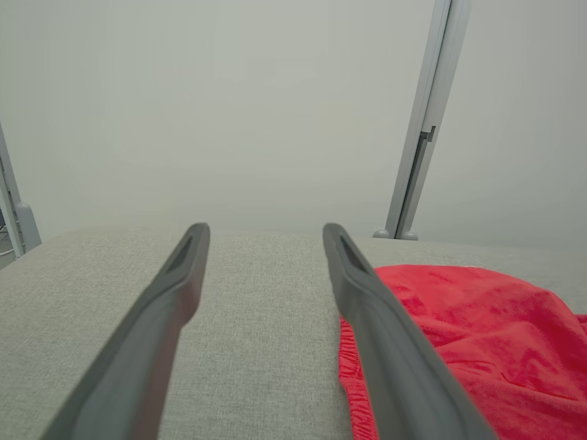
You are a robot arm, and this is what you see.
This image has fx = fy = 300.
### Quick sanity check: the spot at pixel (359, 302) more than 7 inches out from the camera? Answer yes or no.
No

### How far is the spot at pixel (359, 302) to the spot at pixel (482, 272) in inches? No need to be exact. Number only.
13

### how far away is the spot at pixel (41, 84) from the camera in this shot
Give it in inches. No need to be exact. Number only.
25

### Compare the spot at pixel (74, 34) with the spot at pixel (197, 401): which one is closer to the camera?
spot at pixel (197, 401)

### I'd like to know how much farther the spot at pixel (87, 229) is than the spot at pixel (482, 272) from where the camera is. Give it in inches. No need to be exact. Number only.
6

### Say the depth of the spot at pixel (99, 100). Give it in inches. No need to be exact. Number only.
26

